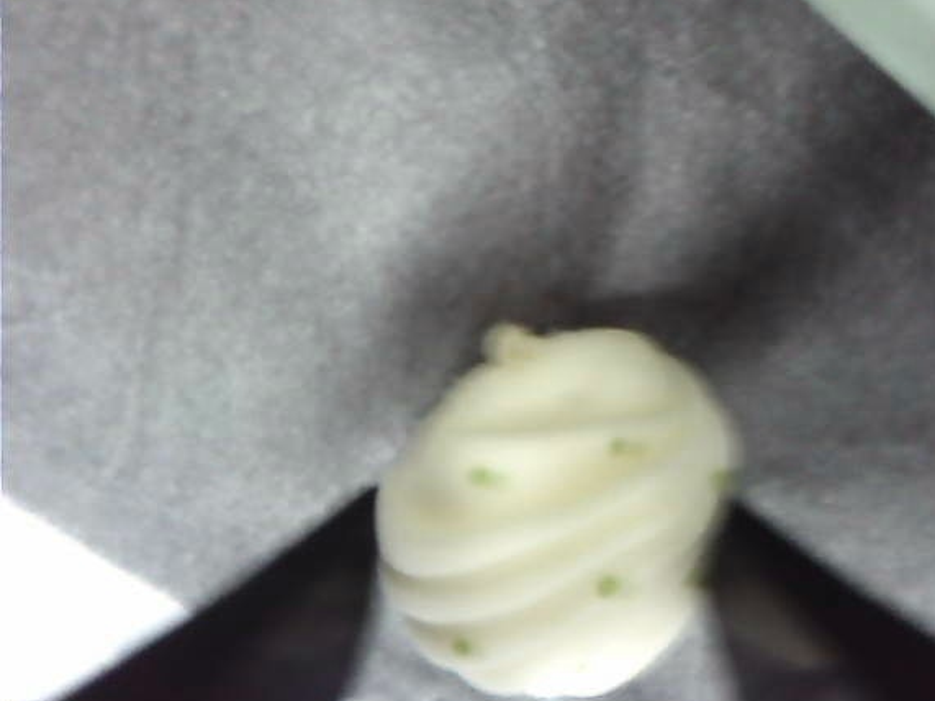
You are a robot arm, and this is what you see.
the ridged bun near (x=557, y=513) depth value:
9.2 centimetres
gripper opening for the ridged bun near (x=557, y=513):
4.4 centimetres
